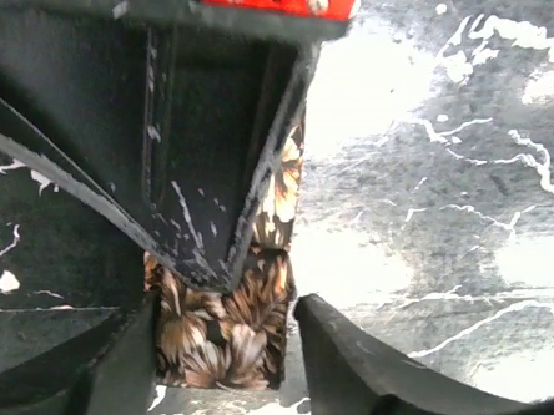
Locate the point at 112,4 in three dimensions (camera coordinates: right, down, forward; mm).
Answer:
(-19, -24, 57)

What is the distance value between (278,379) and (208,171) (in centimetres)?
6.4

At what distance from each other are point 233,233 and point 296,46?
5.1 cm

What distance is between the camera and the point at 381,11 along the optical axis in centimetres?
14.8

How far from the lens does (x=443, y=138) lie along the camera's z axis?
0.16m

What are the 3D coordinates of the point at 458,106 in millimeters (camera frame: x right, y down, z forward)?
(57, -31, 161)

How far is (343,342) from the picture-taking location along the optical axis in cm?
10.4

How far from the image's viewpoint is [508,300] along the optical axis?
0.18m

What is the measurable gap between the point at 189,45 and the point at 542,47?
0.13 metres

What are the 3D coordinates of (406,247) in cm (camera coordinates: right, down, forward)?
(4.3, 1.4, 16.6)

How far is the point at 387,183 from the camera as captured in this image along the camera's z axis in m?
0.16

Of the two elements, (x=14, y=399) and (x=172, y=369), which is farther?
(x=172, y=369)

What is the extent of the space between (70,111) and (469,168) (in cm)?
12.8

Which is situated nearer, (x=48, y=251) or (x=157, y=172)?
(x=157, y=172)

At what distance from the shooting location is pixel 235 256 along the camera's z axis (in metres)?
0.12

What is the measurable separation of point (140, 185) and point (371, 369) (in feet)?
0.20

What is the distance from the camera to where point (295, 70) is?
78mm

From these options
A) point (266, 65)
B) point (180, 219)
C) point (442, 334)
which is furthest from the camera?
point (442, 334)

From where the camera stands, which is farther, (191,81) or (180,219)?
(180,219)

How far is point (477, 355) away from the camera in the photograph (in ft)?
0.60

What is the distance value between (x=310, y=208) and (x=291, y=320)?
0.04 metres

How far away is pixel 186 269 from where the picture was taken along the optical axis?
0.12 meters

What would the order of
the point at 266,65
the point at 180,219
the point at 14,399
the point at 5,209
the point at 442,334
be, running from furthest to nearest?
1. the point at 442,334
2. the point at 5,209
3. the point at 180,219
4. the point at 266,65
5. the point at 14,399
